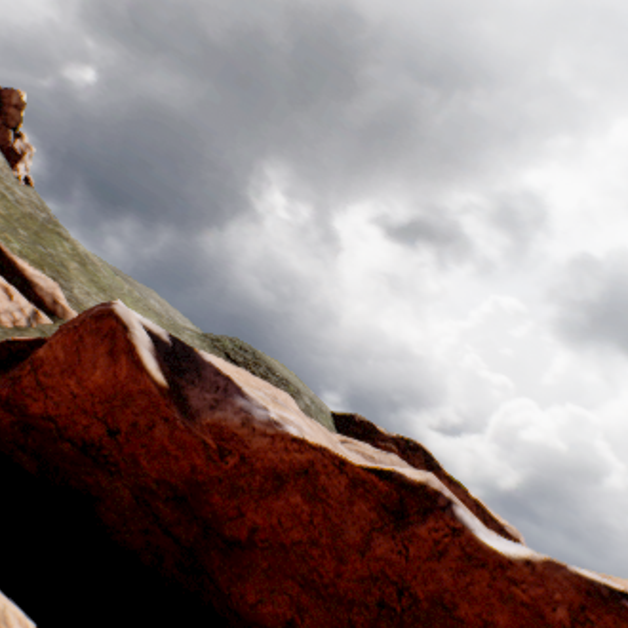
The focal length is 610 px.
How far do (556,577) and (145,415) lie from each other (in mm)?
11049

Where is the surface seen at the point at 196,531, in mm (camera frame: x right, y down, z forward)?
(-3202, 5864, 17857)

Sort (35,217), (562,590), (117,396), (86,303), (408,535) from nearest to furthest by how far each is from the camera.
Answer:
(562,590) → (408,535) → (117,396) → (86,303) → (35,217)

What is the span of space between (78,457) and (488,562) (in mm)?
11724

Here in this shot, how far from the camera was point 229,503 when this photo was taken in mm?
16893

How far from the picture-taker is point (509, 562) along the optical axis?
14.4 metres

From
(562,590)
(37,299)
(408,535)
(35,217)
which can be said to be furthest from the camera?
(35,217)

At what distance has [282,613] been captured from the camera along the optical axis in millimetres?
16931

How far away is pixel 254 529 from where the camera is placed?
16.8 m

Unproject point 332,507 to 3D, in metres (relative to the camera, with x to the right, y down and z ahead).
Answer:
(0.49, 4.77, 16.25)

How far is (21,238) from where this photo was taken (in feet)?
157

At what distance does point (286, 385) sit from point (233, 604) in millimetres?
44307

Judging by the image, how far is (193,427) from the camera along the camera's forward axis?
1726 centimetres

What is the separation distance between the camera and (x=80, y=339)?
61.2 ft

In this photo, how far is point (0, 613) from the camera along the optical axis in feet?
35.0

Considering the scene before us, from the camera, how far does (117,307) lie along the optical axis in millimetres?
18975

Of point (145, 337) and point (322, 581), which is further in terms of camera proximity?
point (145, 337)

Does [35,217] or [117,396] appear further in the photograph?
[35,217]

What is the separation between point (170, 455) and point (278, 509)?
3317 millimetres

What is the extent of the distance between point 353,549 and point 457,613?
9.17 ft

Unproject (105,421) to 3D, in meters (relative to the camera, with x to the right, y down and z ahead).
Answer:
(-6.01, 2.98, 18.35)

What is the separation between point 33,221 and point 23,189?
11371 mm

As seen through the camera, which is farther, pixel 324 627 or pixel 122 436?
pixel 122 436
